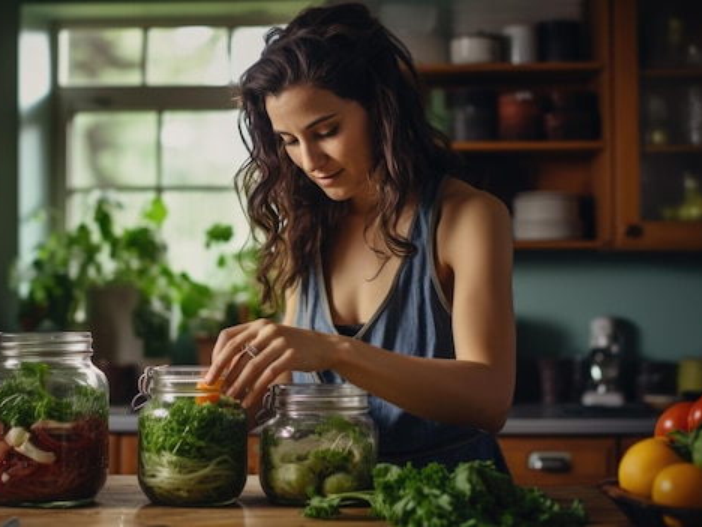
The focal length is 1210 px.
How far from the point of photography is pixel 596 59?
3.98 meters

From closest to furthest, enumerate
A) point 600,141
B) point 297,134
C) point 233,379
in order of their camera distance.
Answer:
point 233,379
point 297,134
point 600,141

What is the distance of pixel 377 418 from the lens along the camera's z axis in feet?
6.55

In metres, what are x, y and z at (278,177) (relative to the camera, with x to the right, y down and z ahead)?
(-0.13, -0.15, 2.19)

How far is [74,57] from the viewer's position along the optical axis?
4.42 metres

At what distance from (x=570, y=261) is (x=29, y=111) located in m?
1.95

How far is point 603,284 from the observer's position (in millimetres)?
4145

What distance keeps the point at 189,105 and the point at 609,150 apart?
1.50 meters

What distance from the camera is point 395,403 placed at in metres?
1.79

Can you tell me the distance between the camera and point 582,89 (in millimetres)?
4060

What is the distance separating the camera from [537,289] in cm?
414

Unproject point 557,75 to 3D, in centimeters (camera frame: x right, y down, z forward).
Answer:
(68, -62, 399)

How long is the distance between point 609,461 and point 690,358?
2.73 feet

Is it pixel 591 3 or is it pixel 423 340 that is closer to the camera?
pixel 423 340

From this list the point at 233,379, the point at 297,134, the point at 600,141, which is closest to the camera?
the point at 233,379

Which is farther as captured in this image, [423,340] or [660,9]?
[660,9]

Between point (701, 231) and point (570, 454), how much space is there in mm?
916

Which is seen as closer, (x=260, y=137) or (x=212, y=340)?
(x=260, y=137)

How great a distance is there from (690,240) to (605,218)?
10.8 inches

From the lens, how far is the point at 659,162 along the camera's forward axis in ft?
12.8

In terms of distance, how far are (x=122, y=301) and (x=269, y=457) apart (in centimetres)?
249

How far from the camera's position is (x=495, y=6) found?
13.0ft

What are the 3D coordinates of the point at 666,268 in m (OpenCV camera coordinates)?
(1.07, 0.02, 4.15)
